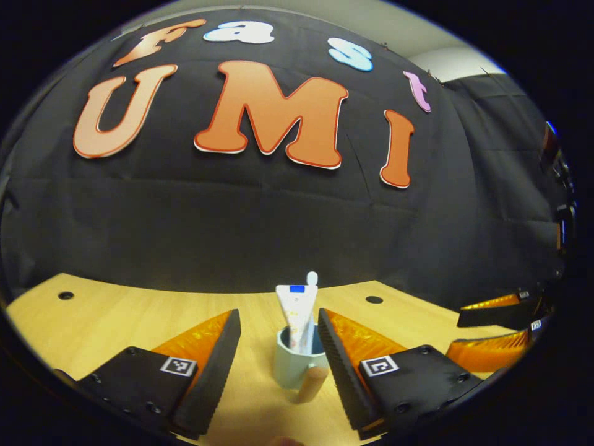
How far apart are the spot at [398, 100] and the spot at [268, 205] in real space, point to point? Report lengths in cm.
63.3 centimetres

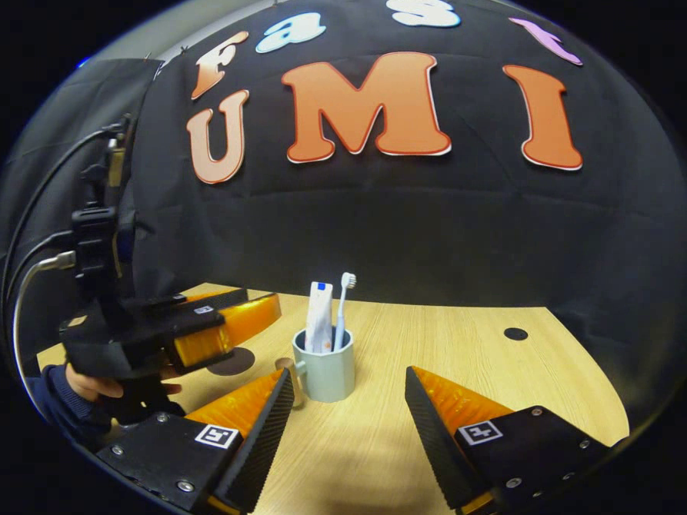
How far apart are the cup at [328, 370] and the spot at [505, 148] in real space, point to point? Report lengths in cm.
53.1 centimetres

